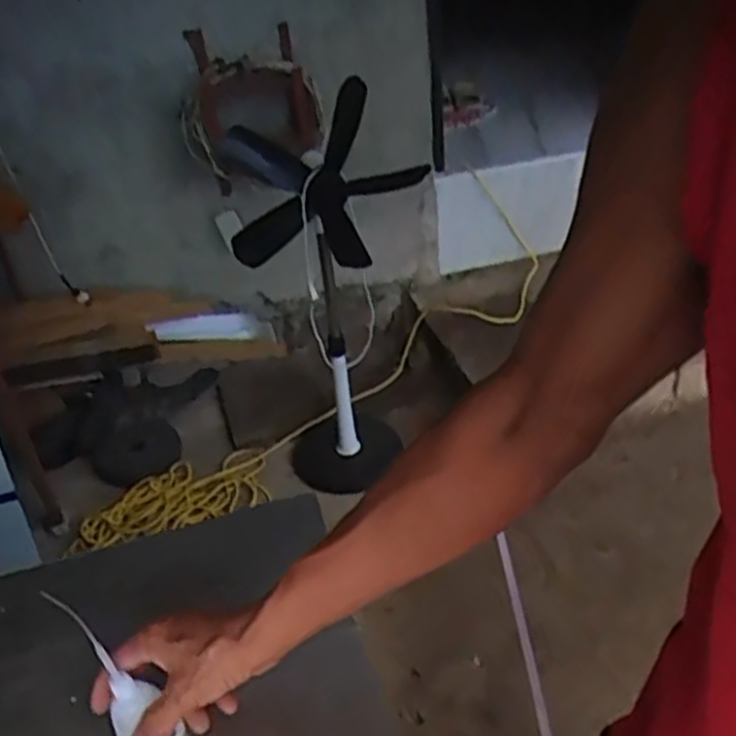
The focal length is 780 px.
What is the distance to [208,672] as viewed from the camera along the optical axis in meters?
0.537

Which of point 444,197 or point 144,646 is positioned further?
point 444,197

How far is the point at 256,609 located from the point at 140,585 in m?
0.251

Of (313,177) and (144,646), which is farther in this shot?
(313,177)

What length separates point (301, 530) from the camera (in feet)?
2.687

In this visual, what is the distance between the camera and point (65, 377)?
1.797 m

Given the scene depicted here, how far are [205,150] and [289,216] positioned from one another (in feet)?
1.298

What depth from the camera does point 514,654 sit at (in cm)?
145.2

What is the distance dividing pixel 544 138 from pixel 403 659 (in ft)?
6.053

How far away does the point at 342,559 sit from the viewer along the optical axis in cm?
51.0

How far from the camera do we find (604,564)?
5.541 feet

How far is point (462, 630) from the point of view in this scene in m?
1.455

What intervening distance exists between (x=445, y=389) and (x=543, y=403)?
168.5cm

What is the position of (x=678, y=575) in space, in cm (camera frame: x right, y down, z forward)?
(63.9, 42.7, 160.9)

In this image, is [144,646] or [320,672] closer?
[144,646]

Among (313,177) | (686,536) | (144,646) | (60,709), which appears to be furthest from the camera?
(686,536)

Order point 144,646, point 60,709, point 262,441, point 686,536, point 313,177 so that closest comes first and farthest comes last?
point 144,646, point 60,709, point 313,177, point 686,536, point 262,441

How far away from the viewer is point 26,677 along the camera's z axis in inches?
25.94

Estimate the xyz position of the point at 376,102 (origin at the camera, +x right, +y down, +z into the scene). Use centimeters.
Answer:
(1.8, -58.4, 171.8)

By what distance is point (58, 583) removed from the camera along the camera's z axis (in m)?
0.721

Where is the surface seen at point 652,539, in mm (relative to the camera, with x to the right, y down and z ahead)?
(627, 377, 1716)

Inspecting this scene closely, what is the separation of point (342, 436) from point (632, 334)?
1554 millimetres

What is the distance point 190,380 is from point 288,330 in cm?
30.5
